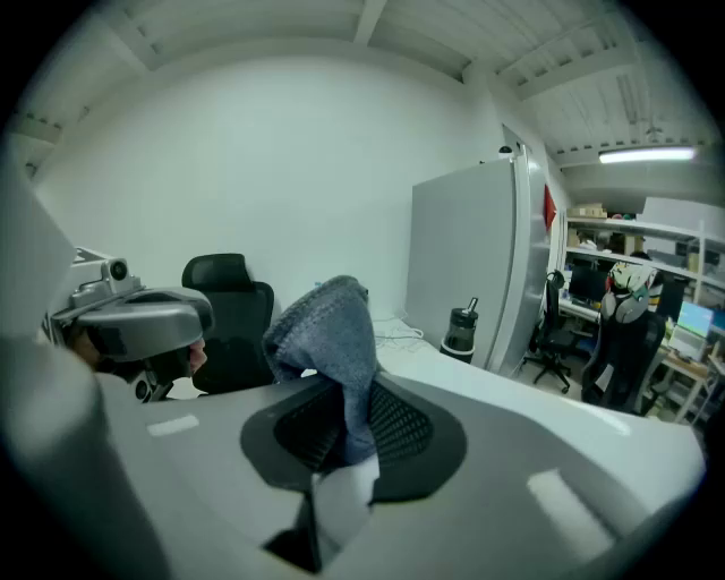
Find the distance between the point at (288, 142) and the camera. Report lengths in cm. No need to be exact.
67 centimetres

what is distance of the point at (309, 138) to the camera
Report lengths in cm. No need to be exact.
69 centimetres

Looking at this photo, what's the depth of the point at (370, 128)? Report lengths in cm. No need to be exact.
75 centimetres

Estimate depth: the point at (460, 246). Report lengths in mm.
595 millimetres

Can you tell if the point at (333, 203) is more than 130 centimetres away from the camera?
no

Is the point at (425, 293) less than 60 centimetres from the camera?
no

